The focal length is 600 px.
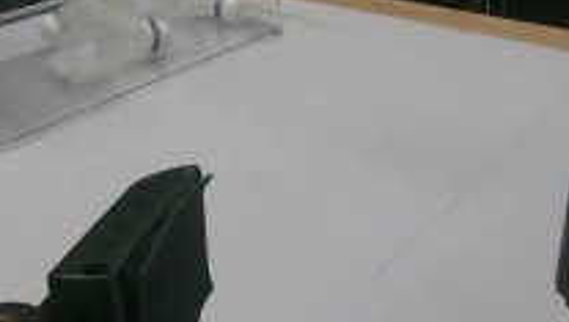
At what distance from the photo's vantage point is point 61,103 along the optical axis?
15.72 inches

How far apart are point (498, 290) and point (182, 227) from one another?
0.586ft

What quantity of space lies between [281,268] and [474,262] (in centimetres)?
8.2

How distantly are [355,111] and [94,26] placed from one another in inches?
6.83

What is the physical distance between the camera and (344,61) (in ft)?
1.472

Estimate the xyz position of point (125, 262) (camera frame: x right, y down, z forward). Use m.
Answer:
(-0.018, 0.012, 0.071)

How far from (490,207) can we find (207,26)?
27.1 cm

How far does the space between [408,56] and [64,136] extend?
0.246m

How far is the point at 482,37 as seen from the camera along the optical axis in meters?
0.466

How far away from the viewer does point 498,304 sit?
22.3 cm

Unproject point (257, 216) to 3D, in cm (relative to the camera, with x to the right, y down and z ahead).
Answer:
(-1.3, 2.7, 29.3)

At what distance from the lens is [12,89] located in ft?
1.226

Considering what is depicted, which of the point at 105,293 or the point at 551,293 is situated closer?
the point at 105,293

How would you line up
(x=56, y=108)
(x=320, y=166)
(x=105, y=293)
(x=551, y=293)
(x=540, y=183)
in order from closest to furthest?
1. (x=105, y=293)
2. (x=551, y=293)
3. (x=540, y=183)
4. (x=320, y=166)
5. (x=56, y=108)

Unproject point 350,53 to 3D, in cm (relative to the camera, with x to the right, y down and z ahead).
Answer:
(5.2, -8.2, 46.2)

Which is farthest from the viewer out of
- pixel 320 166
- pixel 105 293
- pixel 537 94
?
pixel 537 94

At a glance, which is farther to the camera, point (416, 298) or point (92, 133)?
point (92, 133)

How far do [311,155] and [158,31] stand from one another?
16.5 centimetres

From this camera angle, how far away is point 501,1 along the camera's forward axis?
1.886m

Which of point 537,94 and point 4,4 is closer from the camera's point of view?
point 537,94

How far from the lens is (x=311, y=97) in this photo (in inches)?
15.79

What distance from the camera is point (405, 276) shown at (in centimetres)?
24.4

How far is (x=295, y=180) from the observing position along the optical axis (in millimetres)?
317
